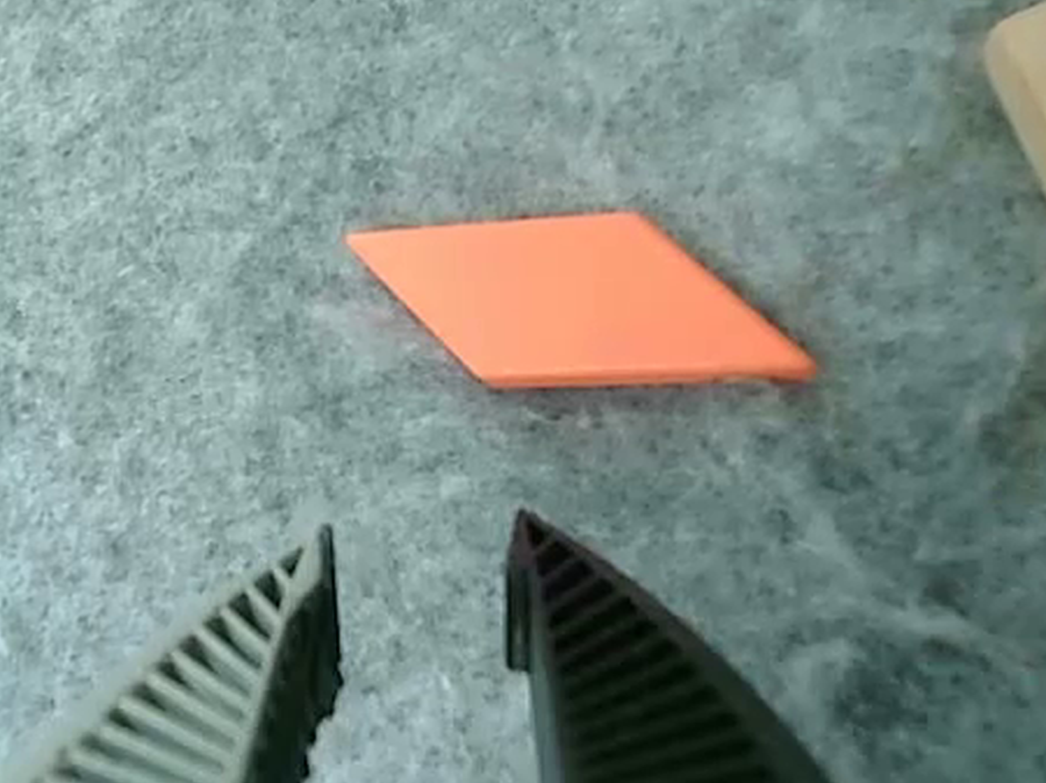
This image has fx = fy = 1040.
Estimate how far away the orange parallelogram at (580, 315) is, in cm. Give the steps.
Real size ≈ 2.5 cm
Opposite edges: (576, 215), (583, 387)
Size in pixels = √((583 - 576)² + (387 - 215)²) = 172 px
Depth = focal length · real size / size in pixels = 1040 · 2.5 / 172 = 15.1 cm
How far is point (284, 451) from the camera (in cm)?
16.8
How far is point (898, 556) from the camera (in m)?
0.138
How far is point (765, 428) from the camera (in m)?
0.146
